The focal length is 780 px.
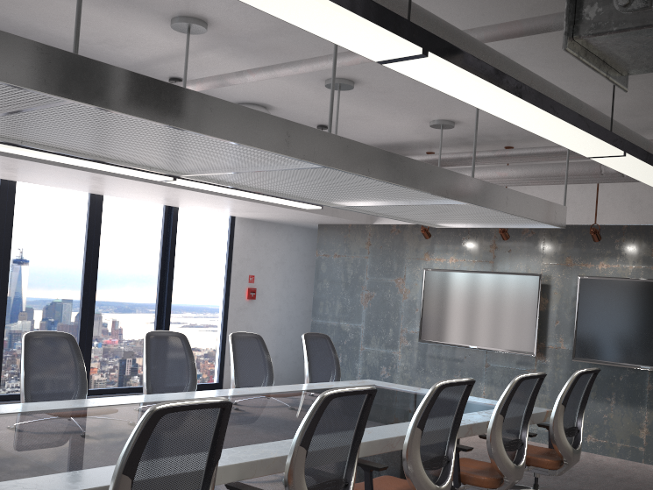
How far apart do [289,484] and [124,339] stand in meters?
6.98

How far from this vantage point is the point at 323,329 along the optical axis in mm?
11184

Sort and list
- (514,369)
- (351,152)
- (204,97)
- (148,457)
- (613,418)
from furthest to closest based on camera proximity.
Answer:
(514,369) → (613,418) → (351,152) → (204,97) → (148,457)

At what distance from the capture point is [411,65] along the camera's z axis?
291 cm

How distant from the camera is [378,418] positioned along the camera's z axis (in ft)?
17.2

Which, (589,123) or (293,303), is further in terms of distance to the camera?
(293,303)

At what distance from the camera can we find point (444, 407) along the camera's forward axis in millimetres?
4419

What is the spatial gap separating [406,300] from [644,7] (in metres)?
7.83

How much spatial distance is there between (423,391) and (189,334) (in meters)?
4.75

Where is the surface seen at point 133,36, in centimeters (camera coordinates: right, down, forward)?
(-142, -153, 578)

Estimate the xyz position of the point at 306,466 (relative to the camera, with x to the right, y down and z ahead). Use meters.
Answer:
(-0.09, 1.04, 3.60)

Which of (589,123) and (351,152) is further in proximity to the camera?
(351,152)

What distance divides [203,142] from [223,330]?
7421 millimetres

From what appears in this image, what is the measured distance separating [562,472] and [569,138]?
2903 mm

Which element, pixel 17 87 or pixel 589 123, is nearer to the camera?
pixel 17 87

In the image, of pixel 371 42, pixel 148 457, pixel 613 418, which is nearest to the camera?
pixel 371 42

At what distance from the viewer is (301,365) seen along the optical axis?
1249 cm

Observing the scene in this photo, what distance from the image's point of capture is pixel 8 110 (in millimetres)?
3534

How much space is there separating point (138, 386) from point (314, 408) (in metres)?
7.24

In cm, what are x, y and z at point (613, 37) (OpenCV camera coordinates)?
(113, -82, 311)

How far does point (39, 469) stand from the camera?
3266mm

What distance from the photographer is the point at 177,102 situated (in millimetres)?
3612

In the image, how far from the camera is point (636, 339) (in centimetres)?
822
